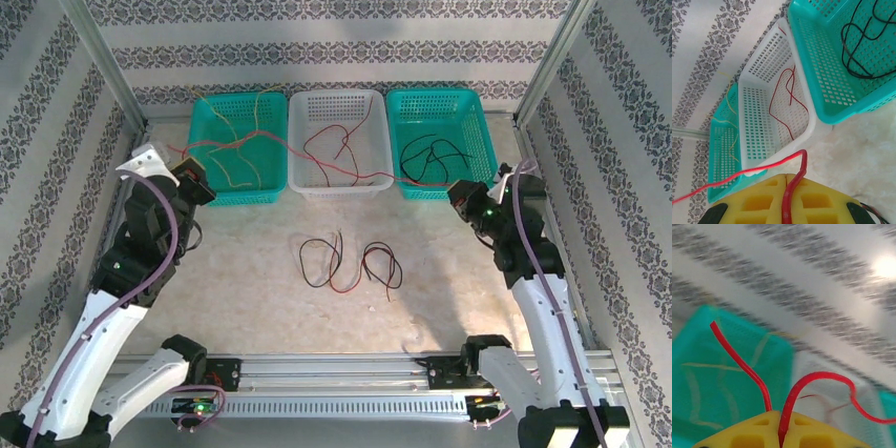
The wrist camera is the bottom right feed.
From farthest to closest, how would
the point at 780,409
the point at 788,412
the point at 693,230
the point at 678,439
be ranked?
1. the point at 693,230
2. the point at 780,409
3. the point at 678,439
4. the point at 788,412

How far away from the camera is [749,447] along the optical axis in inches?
2.84

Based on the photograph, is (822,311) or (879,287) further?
(822,311)

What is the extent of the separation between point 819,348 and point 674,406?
16.27 inches

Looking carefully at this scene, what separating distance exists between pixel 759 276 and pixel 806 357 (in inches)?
9.77

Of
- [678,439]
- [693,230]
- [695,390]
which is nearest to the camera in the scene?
[678,439]

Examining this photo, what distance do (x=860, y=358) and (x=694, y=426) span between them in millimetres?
483

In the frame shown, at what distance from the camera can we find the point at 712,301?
2.062 feet

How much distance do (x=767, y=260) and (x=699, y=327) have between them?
229mm

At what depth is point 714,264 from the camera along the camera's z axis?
57.0 cm

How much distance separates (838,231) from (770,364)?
14.36 inches

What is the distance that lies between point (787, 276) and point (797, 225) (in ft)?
0.38

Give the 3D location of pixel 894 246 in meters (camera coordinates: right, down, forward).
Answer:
(0.244, -0.197, 0.510)

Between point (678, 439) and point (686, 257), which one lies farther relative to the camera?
point (686, 257)

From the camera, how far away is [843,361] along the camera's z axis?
2.285ft

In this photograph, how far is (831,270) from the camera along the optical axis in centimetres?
55.2

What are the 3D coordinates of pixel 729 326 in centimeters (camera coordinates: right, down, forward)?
(-14.0, -2.6, 59.2)

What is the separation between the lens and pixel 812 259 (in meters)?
0.54

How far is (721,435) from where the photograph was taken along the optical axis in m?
0.07

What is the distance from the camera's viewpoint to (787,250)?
53.7 centimetres

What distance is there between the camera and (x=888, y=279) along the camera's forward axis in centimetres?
54.9

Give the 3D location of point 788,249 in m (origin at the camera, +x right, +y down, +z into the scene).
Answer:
(0.011, -0.200, 0.535)

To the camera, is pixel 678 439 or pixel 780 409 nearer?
pixel 678 439
